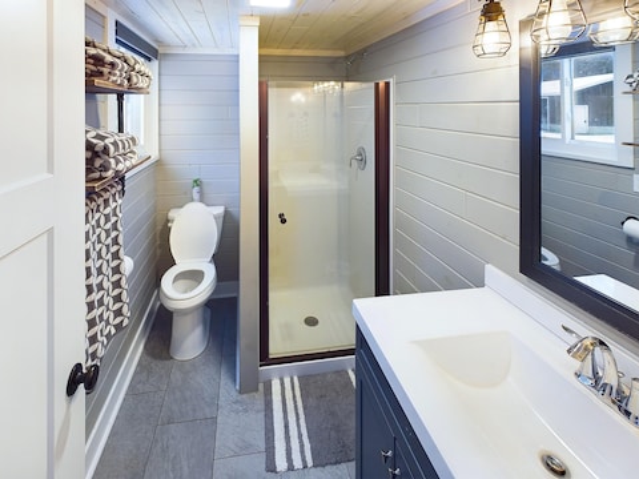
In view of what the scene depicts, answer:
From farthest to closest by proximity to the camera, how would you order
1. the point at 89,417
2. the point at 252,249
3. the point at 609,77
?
the point at 252,249, the point at 89,417, the point at 609,77

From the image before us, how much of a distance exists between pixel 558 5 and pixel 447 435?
3.65 feet

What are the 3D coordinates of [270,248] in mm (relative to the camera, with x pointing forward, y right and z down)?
(2754, -332, 57)

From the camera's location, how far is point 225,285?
144 inches

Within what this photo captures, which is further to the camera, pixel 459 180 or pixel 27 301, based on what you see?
pixel 459 180

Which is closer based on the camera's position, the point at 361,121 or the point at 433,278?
the point at 433,278

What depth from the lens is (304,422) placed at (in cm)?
211

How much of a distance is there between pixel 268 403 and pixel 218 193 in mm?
1855

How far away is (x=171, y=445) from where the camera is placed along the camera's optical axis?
192cm

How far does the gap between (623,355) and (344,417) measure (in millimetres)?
1425

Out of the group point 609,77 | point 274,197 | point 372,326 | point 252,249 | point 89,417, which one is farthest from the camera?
point 274,197

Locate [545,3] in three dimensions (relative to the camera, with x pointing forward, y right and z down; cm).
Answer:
(117, 61, -64)

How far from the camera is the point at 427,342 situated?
4.08 ft

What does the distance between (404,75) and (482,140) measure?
0.84m

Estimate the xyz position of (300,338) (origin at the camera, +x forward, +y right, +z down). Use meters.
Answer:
(2.71, -0.13, 0.65)

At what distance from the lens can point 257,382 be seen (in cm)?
236

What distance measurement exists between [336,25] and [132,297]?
2049 mm

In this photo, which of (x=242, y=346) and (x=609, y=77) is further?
(x=242, y=346)

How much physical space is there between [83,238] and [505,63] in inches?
55.9

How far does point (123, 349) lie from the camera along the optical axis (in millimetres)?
2290

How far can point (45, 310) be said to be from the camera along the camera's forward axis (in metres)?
0.72

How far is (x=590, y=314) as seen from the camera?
1.15m

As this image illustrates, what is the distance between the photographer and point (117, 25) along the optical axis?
2.15m
